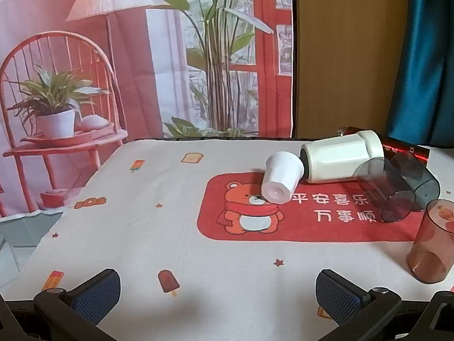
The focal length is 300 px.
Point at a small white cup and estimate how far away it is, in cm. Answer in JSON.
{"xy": [285, 169], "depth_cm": 44.8}
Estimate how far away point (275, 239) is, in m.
0.40
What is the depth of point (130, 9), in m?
0.63
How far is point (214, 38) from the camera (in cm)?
69.6
